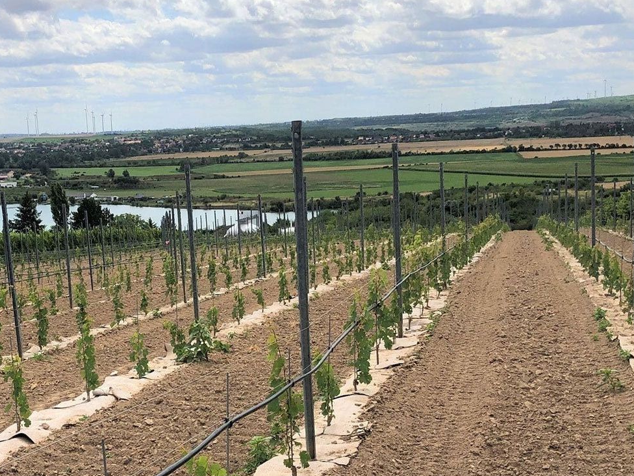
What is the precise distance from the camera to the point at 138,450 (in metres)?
7.21

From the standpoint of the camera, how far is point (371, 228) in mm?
40974

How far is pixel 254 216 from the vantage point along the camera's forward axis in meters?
34.1

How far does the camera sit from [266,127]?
24927 millimetres

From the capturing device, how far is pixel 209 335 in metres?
12.1

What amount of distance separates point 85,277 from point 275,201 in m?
10.6

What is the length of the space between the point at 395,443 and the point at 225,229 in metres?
28.9

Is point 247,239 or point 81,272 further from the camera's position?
point 247,239

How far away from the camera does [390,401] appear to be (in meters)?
9.04

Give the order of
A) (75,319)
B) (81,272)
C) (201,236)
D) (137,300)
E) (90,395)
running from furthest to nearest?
(201,236) → (81,272) → (137,300) → (75,319) → (90,395)

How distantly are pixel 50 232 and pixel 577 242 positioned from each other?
27.1 metres

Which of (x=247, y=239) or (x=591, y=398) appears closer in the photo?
(x=591, y=398)

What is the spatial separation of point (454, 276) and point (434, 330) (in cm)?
1001

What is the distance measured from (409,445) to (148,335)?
718 cm

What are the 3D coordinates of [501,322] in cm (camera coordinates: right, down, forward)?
(306, 143, 1462)

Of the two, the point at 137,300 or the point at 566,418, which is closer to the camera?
the point at 566,418

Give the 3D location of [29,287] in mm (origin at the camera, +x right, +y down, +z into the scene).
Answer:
(-6473, 1086, 18272)

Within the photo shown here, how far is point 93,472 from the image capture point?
6.63 metres

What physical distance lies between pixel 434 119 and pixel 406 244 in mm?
36169

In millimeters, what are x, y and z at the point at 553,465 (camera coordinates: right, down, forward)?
(1854, 1816, 6886)

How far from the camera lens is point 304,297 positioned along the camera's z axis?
7.07 metres

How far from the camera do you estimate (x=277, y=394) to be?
256 inches

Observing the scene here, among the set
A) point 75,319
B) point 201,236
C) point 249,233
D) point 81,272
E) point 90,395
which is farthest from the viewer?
point 249,233
